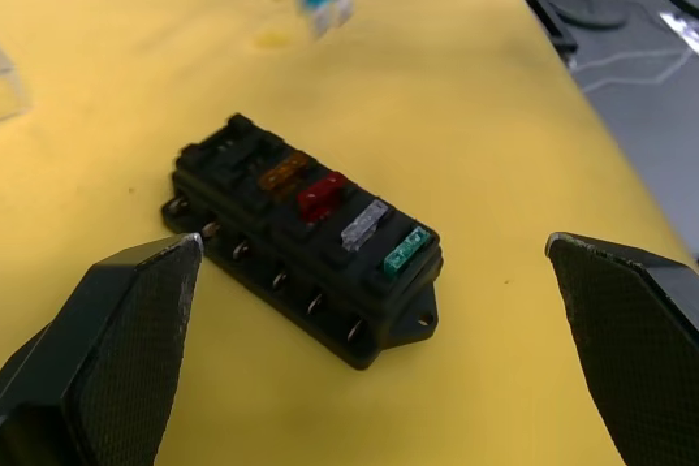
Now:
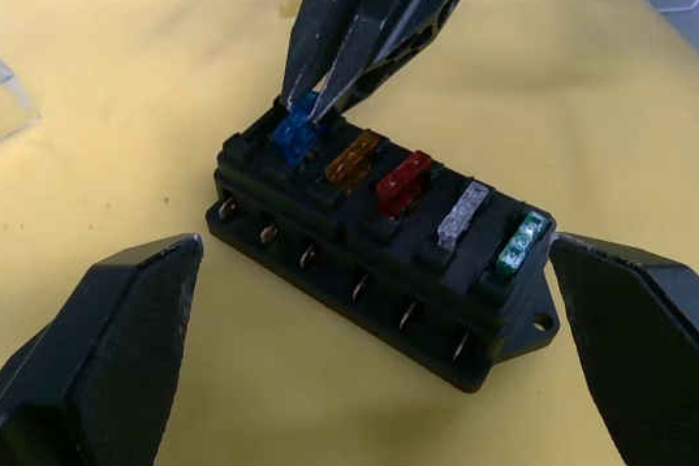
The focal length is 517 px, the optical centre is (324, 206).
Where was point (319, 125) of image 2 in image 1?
[261, 143]
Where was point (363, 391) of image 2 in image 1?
[274, 362]
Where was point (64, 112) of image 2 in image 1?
[51, 106]
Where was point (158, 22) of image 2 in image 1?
[145, 37]
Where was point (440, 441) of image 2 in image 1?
[330, 406]
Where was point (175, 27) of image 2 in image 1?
[159, 44]
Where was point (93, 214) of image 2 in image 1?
[66, 195]
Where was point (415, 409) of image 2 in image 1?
[314, 380]
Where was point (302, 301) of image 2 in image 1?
[235, 286]
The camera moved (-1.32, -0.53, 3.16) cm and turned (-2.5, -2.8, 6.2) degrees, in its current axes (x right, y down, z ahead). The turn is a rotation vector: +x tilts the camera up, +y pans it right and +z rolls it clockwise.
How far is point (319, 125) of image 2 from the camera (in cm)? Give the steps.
In image 1: (261, 143)
Lens distortion: small
Without the rotation = (261, 143) rotated by (2.5, 2.8, -6.2) degrees = (279, 126)
Parallax in x = 279 − 319 = -40 px
Pixels from centre = 279 − 324 = -45 px
Depth = (focal length × move right − pixels from centre × move ahead) ÷ parallax = (517 × (-1.32) − (-45) × 3.16) ÷ (-40) = (-682.44 − (-142.2)) ÷ (-40) = -540.24 ÷ (-40) = 13.5 cm
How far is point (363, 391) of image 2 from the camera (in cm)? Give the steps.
In image 1: (274, 362)
Lens distortion: small
Without the rotation = (274, 362) rotated by (2.5, 2.8, -6.2) degrees = (315, 340)
Parallax in y = 340 − 391 = -51 px
Pixels from centre = 340 − 206 = 134 px
Depth = (focal length × move down − pixels from centre × move ahead) ÷ parallax = (517 × (-0.53) − 134 × 3.16) ÷ (-51) = (-274.01 − 423.44) ÷ (-51) = -697.45 ÷ (-51) = 13.7 cm
